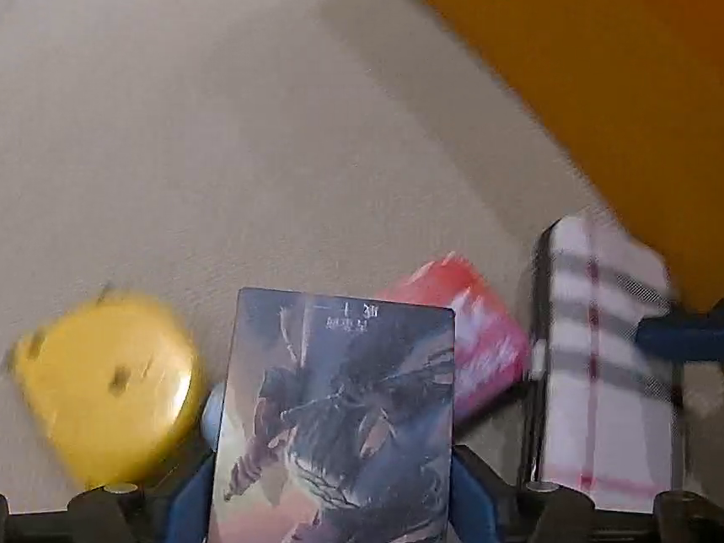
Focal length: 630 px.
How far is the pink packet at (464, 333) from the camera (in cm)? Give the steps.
Actual size ≈ 4.5 cm
Edge pixels: (423, 266), (501, 394)
Size in pixels = sqrt((501 - 423)^2 + (394 - 266)^2) = 150 px
Distance from the camera = focal length * actual size / size in pixels = 630 * 4.5 / 150 = 18.9 cm
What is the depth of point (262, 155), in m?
0.229
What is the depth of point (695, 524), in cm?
7.9
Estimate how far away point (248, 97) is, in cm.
24.3
